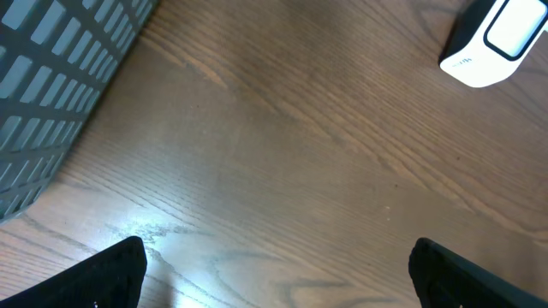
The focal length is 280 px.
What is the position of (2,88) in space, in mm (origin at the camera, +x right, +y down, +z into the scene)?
(-199, -48, 201)

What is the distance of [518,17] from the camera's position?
0.372 m

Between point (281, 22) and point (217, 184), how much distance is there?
0.775ft

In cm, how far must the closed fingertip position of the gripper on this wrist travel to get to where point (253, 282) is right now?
31.9

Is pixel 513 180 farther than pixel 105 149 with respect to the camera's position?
Yes

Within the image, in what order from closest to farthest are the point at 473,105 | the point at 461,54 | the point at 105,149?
the point at 105,149
the point at 461,54
the point at 473,105

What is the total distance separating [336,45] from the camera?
39.9 cm

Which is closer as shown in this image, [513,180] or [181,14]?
[181,14]

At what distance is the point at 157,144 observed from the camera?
0.347 meters

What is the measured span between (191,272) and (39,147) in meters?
0.221

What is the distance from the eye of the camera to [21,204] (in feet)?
0.961

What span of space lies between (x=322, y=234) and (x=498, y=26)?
1.231 ft

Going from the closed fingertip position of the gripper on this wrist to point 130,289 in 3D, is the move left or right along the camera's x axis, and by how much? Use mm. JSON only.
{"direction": "left", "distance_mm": 45}

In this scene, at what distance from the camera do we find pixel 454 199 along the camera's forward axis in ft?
1.488

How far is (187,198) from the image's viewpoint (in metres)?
0.357

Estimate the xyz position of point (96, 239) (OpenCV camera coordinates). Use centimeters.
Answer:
(-21.8, 10.2, 33.4)

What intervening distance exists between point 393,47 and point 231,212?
0.342m

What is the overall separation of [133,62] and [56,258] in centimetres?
25.2

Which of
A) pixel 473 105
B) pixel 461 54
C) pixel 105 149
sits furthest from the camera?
pixel 473 105

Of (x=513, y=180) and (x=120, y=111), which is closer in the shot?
(x=120, y=111)

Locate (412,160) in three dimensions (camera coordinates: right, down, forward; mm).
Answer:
(213, 9, 433)

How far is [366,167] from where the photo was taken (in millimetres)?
415

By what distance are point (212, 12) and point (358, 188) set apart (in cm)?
31.6

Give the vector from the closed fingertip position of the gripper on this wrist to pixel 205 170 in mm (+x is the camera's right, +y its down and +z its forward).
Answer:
(-91, -13, 266)

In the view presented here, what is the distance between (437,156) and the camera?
1.457 feet

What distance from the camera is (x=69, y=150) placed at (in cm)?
32.5

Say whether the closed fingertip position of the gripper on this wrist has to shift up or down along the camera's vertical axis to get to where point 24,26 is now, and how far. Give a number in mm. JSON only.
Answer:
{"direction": "up", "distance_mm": 124}
